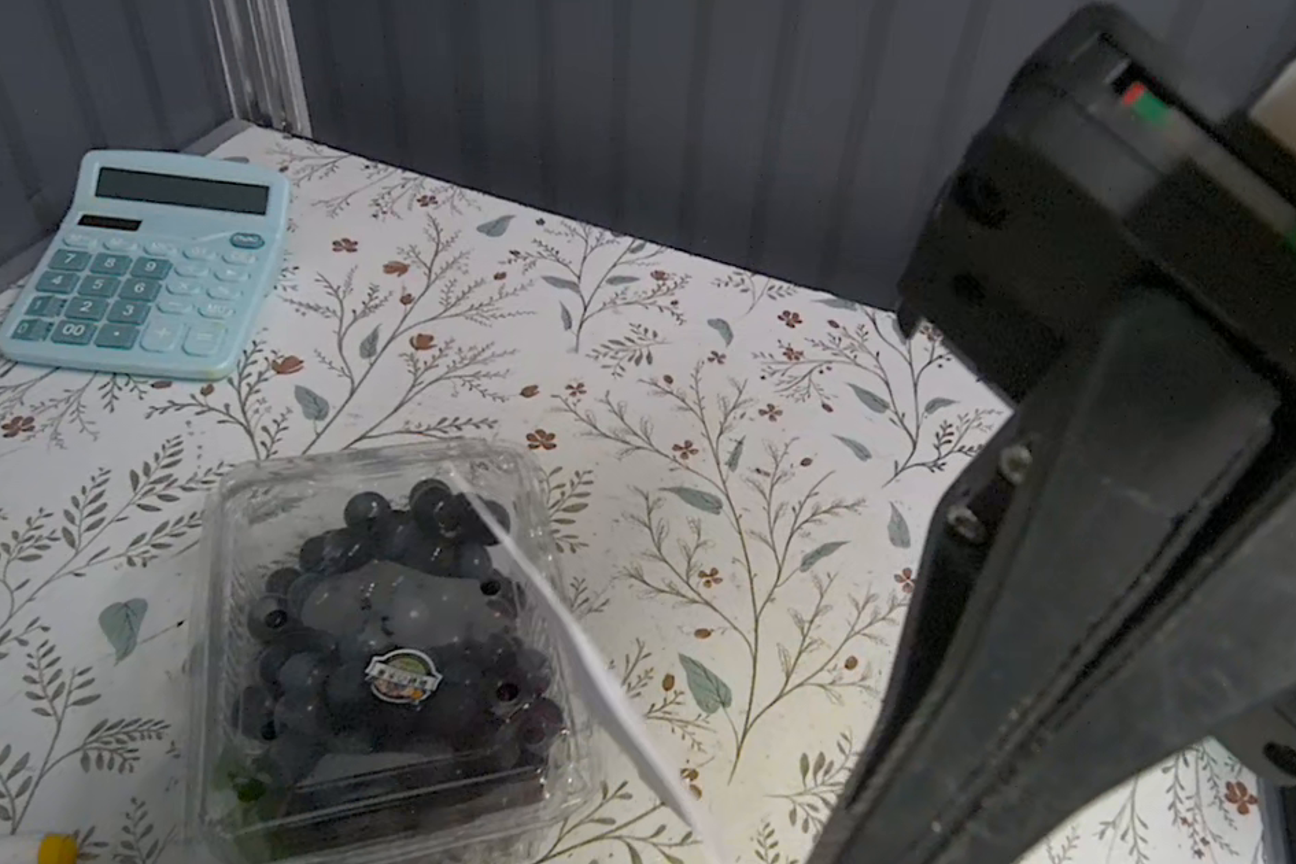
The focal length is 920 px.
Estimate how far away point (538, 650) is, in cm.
34.6
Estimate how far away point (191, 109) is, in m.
0.684
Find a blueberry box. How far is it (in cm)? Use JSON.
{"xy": [390, 741], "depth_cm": 31.0}
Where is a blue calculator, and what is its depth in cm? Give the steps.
Position in the image: (152, 283)
Endpoints: (46, 253), (275, 277)
Size in pixels = √((275 − 46)² + (277 − 253)²) = 230 px
Real size ≈ 12.4 cm
Distance from the camera = focal length × real size / size in pixels = 920 × 12.4 / 230 = 49.6 cm
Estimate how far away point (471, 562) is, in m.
0.372
